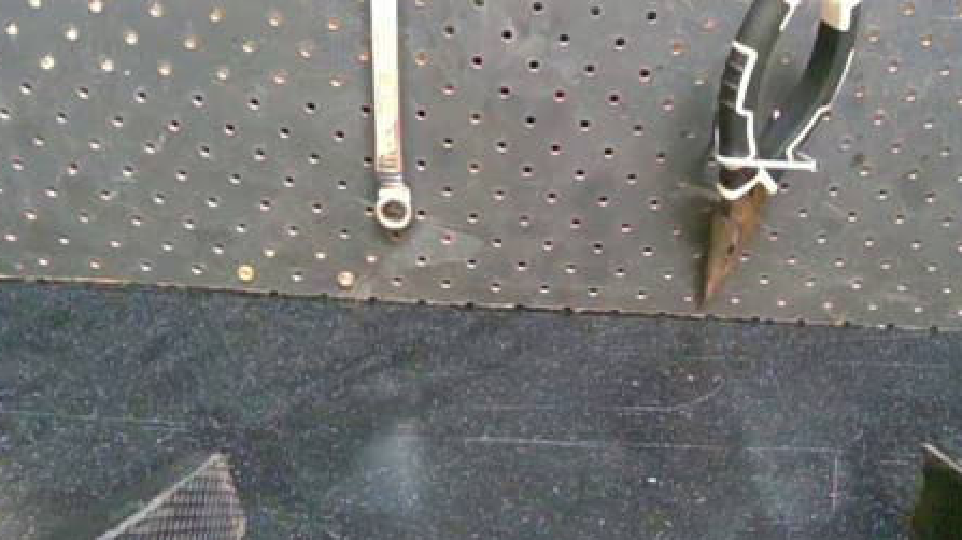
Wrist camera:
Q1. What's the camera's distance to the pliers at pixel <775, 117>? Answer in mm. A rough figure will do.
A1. ~319 millimeters

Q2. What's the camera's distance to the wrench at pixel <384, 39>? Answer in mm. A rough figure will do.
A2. ~314 millimeters

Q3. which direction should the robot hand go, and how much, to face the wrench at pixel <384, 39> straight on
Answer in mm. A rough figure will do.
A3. 93 millimeters left, then 12 millimeters up

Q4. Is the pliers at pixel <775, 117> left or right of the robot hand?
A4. Right

